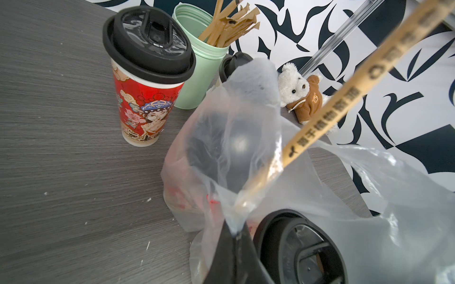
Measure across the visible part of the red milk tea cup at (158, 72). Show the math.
True size ≈ 8.8 cm
Endpoints: (114, 81), (195, 65)
Size in the image = √((195 − 114)² + (81 − 65)²) = 83 px
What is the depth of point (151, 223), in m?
0.233
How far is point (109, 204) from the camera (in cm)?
21.9
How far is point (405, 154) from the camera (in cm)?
54.7
